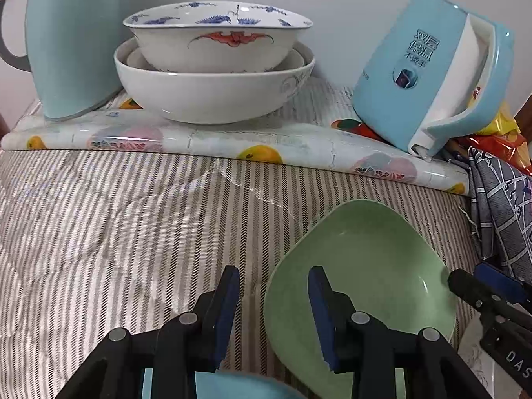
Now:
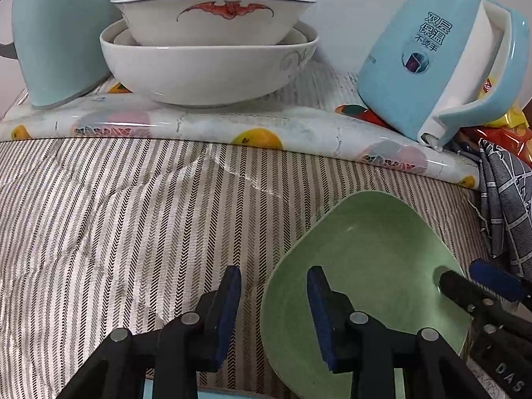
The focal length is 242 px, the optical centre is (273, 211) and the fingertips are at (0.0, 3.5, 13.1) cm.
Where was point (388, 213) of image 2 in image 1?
[380, 220]
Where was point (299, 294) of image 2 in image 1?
[300, 292]
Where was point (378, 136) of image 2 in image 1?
[370, 149]
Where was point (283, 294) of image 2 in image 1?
[285, 292]
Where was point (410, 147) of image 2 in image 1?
[401, 159]
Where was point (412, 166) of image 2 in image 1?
[402, 176]
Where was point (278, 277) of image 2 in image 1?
[279, 276]
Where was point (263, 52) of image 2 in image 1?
[264, 78]
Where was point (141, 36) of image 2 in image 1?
[153, 58]
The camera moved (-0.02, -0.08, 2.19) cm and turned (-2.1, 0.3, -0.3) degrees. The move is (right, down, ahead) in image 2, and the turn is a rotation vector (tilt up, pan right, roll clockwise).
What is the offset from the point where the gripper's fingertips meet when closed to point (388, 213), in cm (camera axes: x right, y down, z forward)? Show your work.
Match in image 1: (380, 220)
Lens distortion: too large to triangulate
Estimated depth ≈ 15.6 cm
Right of the camera ≈ 8.1 cm
Down from the camera ≈ 0.1 cm
Offset = (right, down, depth) − fingertips = (8.1, 0.1, 15.6) − (0.0, 3.5, 13.1) = (8.1, -3.4, 2.5) cm
Is that point where the fingertips would close? no
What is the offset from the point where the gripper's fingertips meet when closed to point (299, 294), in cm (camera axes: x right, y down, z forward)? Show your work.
Match in image 1: (300, 292)
Lens distortion: too large to triangulate
Estimated depth ≈ 13.3 cm
Right of the camera ≈ 1.5 cm
Down from the camera ≈ 4.8 cm
Offset = (right, down, depth) − fingertips = (1.5, 4.8, 13.3) − (0.0, 3.5, 13.1) = (1.5, 1.3, 0.2) cm
Is that point where the fingertips would close? maybe
